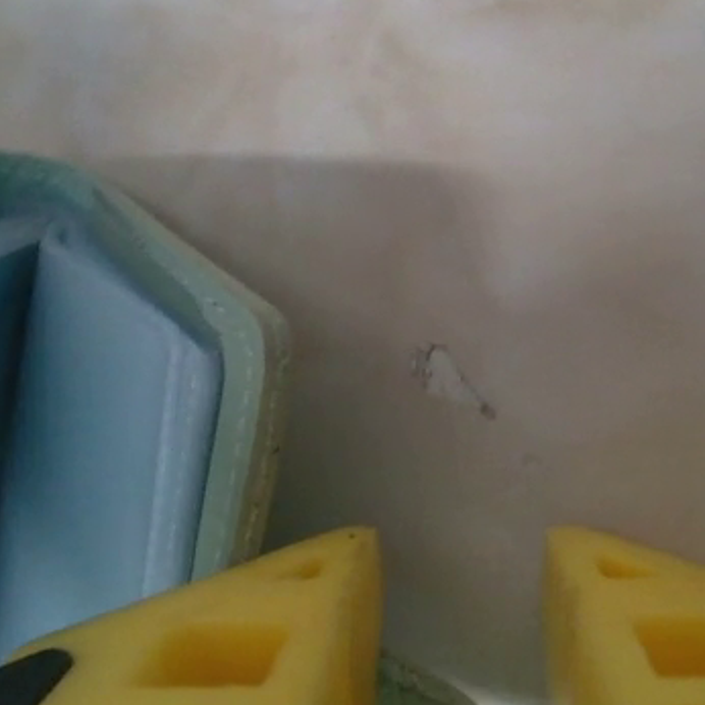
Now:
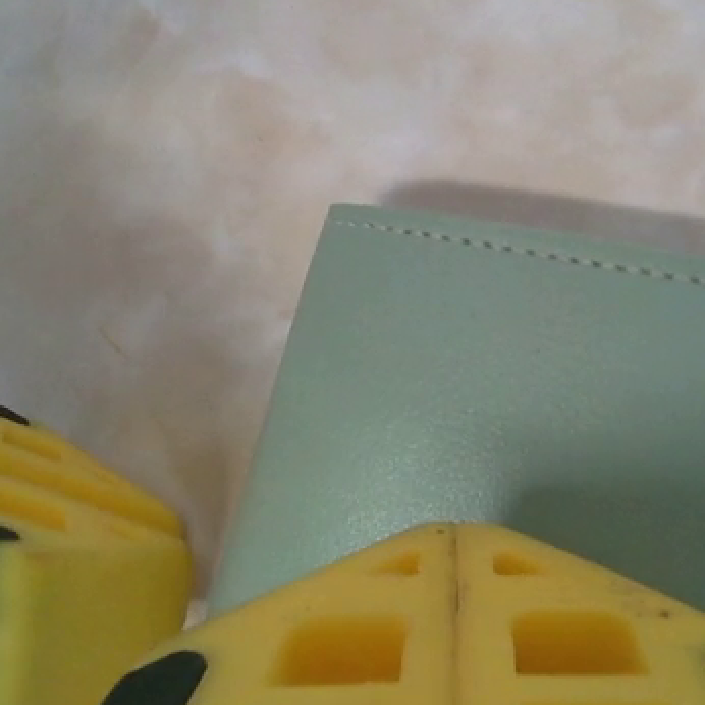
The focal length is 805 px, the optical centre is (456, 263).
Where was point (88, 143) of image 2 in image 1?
out of view
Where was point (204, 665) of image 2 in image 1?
on the gripper
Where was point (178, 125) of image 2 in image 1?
out of view
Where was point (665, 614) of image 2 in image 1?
on the gripper
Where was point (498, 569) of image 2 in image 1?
on the gripper
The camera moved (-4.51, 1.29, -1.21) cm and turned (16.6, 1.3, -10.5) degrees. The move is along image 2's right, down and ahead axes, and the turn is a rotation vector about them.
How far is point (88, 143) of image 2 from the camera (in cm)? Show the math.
Same point in image 1: out of view, so can't triangulate
Depth by eye ≈ 17.2 cm
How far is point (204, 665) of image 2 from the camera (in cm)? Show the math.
Same point in image 1: it moves with the camera, so can't triangulate
Depth by eye ≈ 6.2 cm
